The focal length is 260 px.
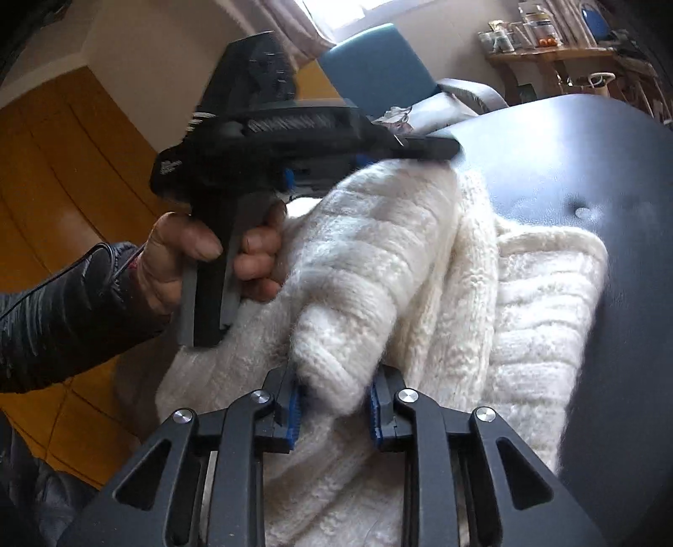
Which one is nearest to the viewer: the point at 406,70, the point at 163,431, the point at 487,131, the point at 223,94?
the point at 163,431

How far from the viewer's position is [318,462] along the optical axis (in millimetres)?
92

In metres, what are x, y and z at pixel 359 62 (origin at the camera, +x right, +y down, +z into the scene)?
(0.116, -0.927, 0.796)

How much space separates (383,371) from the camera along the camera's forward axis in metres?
0.10

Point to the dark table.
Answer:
[589,139]

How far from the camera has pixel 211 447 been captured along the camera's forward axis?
6.4cm

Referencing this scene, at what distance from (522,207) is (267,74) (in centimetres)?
21.4

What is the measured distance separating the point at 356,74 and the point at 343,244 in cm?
113.1

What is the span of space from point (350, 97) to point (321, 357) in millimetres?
1158

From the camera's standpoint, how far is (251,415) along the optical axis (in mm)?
69

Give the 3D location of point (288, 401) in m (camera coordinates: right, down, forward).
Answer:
(-0.015, 0.040, 0.079)

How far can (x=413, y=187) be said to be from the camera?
115mm

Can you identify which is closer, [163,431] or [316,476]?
[163,431]

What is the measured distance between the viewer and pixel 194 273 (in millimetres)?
150

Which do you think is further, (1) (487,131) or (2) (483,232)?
(1) (487,131)

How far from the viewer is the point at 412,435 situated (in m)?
0.07

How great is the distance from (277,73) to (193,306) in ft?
0.51

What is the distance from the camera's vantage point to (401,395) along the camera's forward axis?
7.9 cm
